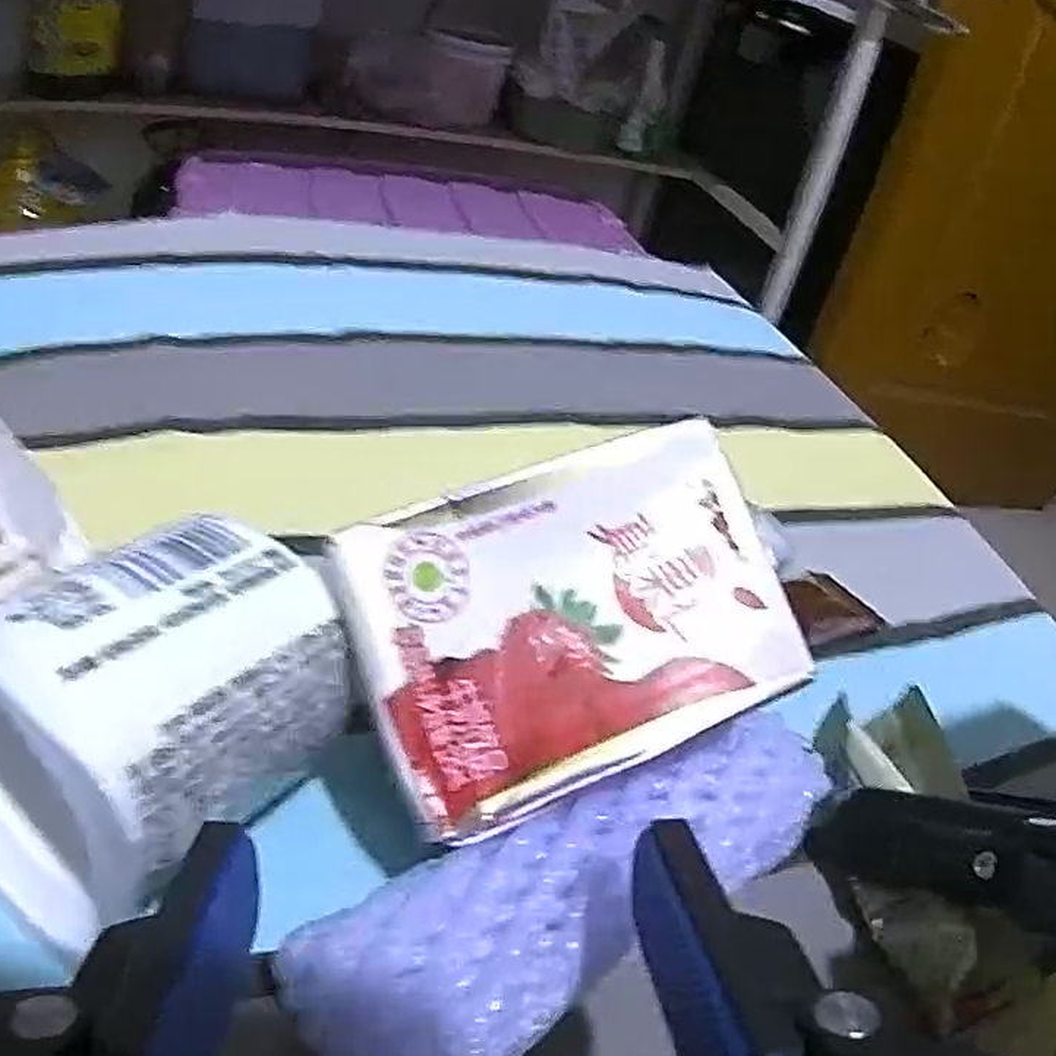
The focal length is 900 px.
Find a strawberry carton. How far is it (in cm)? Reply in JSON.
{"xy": [554, 623], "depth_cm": 14.2}
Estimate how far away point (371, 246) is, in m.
0.34
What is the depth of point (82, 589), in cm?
12.4
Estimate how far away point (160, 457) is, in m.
0.23
